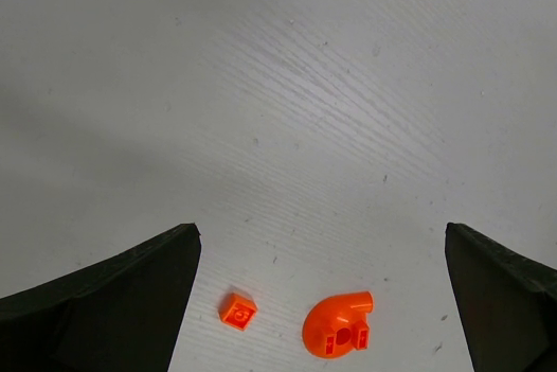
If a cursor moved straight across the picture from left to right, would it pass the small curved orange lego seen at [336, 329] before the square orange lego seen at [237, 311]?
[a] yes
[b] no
b
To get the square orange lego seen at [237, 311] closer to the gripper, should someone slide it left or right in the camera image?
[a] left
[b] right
b
